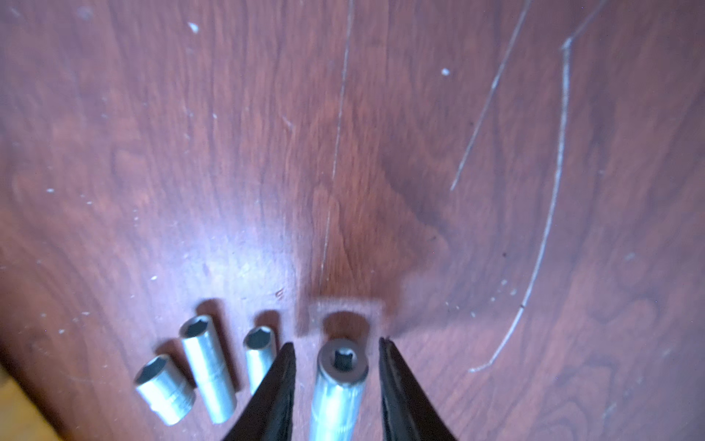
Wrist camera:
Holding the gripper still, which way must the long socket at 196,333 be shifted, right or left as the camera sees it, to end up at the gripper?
right
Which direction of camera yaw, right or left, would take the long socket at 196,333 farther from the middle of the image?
right
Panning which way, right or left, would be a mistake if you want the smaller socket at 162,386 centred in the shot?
right
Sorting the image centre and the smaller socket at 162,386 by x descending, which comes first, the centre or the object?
the centre
